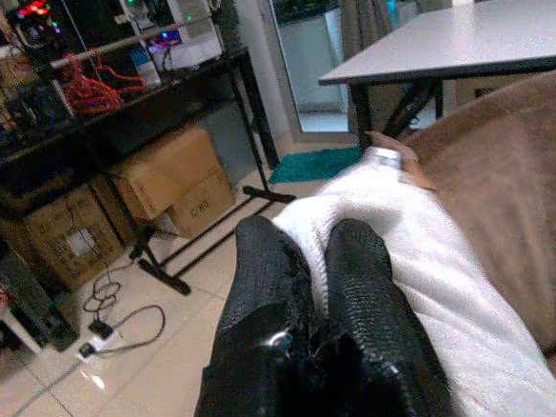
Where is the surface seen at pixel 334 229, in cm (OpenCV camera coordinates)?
(1.3, 0.5, 8.9)

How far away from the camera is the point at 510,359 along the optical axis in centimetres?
8.0

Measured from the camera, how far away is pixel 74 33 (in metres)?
1.246

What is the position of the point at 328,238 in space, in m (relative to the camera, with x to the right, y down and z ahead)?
(0.012, 0.007, 0.087)

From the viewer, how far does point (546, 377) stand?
0.090 meters

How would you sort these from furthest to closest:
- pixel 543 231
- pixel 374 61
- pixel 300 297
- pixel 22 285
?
pixel 22 285 → pixel 374 61 → pixel 543 231 → pixel 300 297

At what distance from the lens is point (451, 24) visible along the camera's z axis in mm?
940

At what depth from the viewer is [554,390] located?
0.297 feet

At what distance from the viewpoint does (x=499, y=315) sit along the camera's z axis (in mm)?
91

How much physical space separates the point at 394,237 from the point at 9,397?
1573mm

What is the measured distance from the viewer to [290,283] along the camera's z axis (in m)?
0.068

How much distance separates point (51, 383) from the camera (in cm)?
125.5

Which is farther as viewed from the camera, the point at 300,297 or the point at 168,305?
the point at 168,305

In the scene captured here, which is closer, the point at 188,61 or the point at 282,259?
the point at 282,259

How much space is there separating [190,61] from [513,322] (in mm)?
1665

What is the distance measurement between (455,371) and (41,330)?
1.555 m

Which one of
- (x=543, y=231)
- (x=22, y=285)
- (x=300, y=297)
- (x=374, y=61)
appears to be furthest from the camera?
(x=22, y=285)

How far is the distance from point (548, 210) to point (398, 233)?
47.5 centimetres

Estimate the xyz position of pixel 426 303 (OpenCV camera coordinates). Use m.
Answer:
(0.036, 0.023, 0.094)

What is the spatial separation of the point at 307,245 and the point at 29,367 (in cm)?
161.8

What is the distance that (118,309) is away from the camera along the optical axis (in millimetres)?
1465

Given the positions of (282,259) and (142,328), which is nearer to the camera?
(282,259)

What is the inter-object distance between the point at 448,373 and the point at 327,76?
838 millimetres
